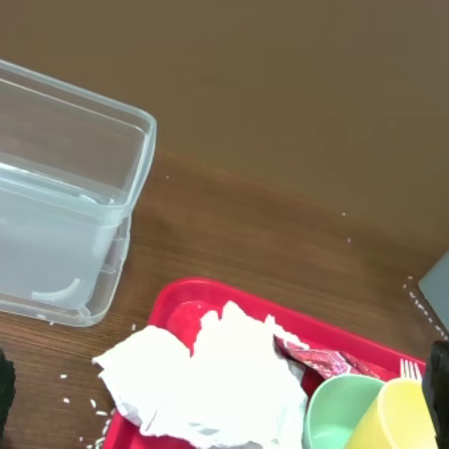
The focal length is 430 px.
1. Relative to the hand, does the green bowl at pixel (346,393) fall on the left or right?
Right.
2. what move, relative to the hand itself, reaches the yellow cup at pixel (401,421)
Right: 4.4 inches, down: 6.2 inches, forward: 4.2 inches.
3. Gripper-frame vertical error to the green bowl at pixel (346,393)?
Down: 6.8 inches.
